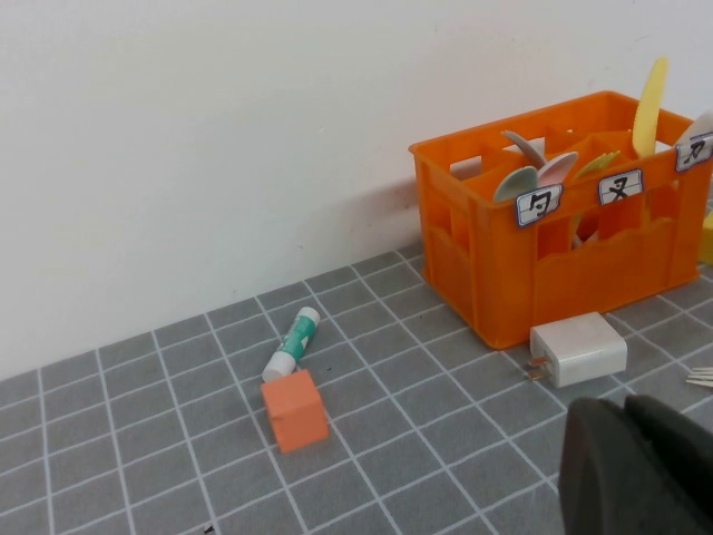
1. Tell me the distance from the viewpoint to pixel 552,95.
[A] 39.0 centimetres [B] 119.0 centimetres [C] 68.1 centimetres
[C]
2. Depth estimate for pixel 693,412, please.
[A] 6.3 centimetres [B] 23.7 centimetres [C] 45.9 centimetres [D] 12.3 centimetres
[C]
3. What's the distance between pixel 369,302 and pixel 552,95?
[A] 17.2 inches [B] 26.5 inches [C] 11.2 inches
[C]
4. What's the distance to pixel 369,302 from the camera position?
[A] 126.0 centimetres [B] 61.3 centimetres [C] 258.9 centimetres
[B]
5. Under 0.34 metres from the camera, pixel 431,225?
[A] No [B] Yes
[A]
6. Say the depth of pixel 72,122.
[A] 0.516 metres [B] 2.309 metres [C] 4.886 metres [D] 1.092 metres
[A]
